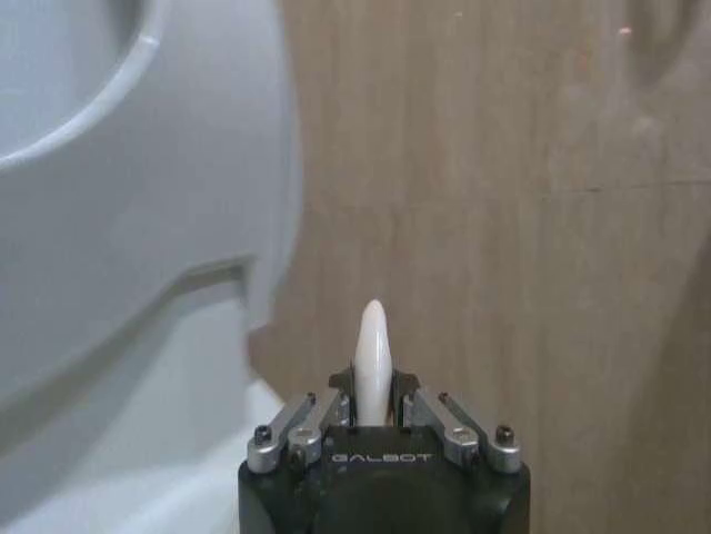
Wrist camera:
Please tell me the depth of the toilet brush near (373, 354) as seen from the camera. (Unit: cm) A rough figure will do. 20 centimetres
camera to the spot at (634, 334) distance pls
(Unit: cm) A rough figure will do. 39 centimetres
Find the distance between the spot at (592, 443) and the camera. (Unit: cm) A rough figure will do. 41 centimetres
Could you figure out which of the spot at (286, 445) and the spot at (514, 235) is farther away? the spot at (514, 235)
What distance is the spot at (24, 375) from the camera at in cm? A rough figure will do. 14 centimetres
